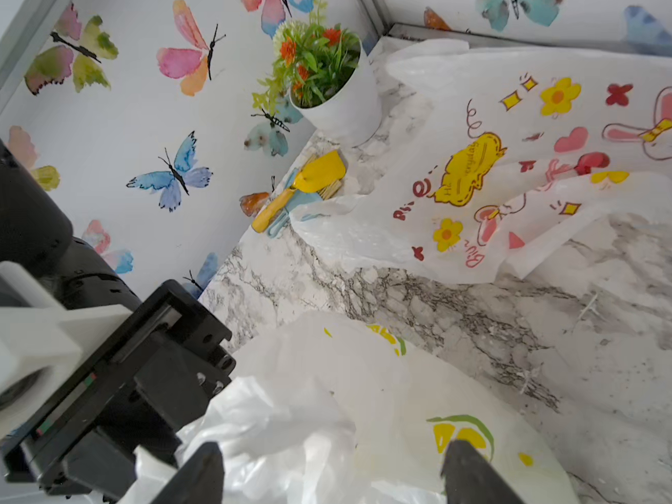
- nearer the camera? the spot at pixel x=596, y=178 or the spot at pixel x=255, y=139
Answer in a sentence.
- The spot at pixel x=596, y=178 is nearer the lens.
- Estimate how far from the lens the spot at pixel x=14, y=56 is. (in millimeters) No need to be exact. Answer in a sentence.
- The camera is 395 mm from the spot at pixel x=14, y=56.
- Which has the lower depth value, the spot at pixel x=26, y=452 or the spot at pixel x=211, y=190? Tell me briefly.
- The spot at pixel x=26, y=452, it seems.
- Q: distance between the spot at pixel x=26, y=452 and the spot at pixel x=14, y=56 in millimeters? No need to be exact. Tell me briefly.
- Roughly 467 mm.
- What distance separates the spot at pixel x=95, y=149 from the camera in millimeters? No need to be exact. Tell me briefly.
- About 528 mm from the camera.
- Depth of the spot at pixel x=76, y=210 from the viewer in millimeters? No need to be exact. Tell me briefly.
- Roughly 548 mm from the viewpoint.
